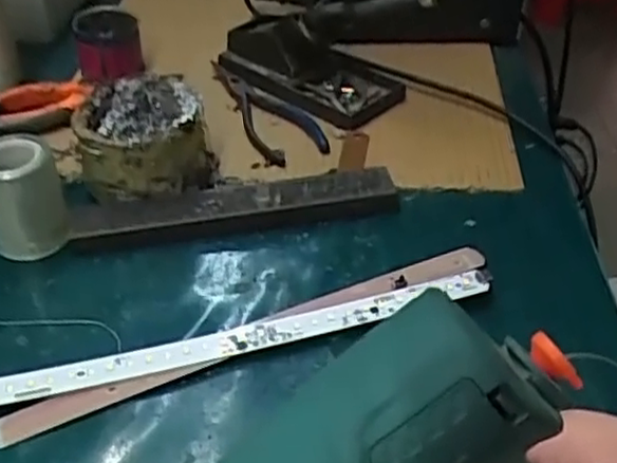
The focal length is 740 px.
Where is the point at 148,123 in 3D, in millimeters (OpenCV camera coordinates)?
(-107, -72, 496)

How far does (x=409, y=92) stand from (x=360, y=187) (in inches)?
6.13

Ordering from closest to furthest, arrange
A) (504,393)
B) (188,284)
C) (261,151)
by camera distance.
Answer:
(504,393)
(188,284)
(261,151)

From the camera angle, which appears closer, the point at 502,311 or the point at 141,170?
the point at 502,311

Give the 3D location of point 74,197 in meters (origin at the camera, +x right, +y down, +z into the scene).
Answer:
(-0.161, -0.024, 0.510)

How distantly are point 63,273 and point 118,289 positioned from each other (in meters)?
0.041

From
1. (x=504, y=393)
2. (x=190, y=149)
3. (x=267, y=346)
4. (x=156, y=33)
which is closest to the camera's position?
(x=504, y=393)

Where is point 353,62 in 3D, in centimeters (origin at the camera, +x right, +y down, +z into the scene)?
(3.9, -14.8, 65.4)

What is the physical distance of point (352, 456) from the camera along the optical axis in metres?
0.162

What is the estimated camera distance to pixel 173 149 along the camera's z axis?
1.572 ft

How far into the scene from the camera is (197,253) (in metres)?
0.478

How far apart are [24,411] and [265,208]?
190mm

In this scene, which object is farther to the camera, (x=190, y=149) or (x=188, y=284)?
(x=190, y=149)

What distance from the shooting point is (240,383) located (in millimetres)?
386

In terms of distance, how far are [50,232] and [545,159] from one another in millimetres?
350

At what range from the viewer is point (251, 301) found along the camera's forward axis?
435 mm

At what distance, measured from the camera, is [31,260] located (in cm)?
46.6

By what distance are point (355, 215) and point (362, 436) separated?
0.332 m

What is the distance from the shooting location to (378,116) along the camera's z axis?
577 millimetres

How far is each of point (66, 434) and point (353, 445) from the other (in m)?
0.244

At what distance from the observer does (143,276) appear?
45.5 cm

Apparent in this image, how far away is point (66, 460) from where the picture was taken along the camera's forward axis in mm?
351

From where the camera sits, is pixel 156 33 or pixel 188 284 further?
pixel 156 33
